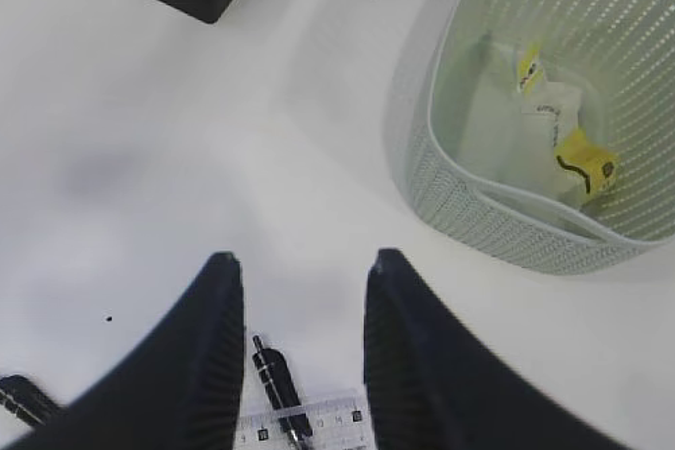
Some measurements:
[INFO] the black pen located at (280, 380) offset from the jaw tips along pointing direction: 16.7 cm
[INFO] nearest to tool tip (the ruler located at (299, 427) vs the waste paper located at (555, 123)): the ruler
[INFO] Image up/down needed from the tool axis for the black pen located at (280, 380): down
